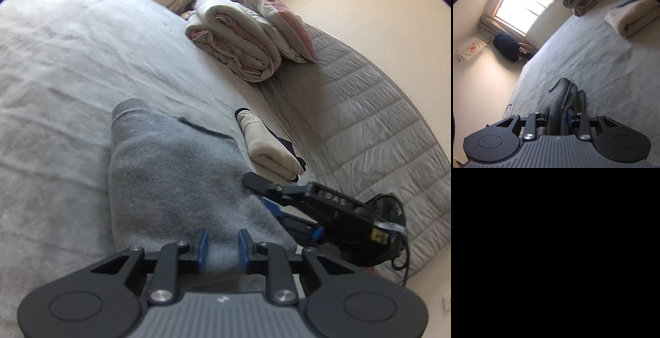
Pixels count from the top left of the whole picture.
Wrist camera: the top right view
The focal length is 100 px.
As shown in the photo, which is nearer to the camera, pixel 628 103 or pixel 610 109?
pixel 628 103

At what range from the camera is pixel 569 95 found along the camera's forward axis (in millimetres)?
151

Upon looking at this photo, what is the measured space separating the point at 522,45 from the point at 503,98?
141.9 centimetres

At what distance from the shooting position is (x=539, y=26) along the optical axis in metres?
2.049

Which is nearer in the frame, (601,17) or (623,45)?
(623,45)

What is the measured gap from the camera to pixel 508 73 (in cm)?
215.9

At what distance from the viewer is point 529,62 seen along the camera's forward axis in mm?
1623

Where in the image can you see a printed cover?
(467, 50)

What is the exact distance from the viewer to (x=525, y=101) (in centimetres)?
61.6

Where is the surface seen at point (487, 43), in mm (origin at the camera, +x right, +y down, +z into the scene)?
(-1951, -1193, 1962)

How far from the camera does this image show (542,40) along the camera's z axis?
2.305 meters

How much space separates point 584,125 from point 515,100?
3.244 ft

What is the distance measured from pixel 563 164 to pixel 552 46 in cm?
87.2

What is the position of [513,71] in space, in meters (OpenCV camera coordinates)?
(-1.131, -0.377, 2.289)

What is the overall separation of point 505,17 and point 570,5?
238.1 cm

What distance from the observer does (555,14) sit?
179.2 centimetres

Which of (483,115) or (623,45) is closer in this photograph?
(623,45)

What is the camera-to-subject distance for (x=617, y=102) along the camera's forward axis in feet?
0.492
